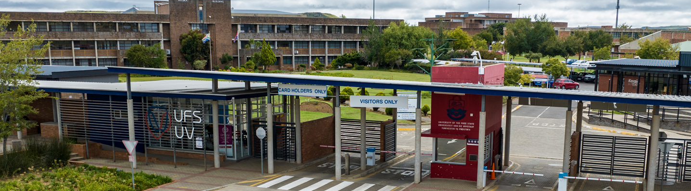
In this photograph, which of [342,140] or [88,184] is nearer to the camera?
[88,184]

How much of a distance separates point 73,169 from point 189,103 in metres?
4.98

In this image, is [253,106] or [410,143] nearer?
[253,106]

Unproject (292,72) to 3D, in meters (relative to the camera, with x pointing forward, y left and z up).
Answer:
(78.05, 7.38, 3.22)

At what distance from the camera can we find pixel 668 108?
39186 millimetres

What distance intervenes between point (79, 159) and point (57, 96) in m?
3.43

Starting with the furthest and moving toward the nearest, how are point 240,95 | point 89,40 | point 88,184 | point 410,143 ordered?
point 89,40 → point 410,143 → point 240,95 → point 88,184

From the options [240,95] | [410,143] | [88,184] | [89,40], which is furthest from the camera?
[89,40]

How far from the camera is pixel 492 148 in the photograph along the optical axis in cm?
2045

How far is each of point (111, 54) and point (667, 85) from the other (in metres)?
62.5

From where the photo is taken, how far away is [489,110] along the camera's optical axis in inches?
776

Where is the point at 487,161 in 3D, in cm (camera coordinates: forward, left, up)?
(2031, -524, -245)

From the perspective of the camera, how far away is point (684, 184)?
61.3ft

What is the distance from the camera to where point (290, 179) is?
20.5m

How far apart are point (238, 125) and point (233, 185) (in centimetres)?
437

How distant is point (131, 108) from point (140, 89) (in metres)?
1.55

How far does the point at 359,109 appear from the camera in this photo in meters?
40.1

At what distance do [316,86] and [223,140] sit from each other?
19.3ft

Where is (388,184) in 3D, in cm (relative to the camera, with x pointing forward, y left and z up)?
(1984, -154, -317)

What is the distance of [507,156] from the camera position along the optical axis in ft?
75.3

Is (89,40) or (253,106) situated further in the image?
(89,40)

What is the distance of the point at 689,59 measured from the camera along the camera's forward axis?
40683 millimetres

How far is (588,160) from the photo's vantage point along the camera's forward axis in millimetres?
19706
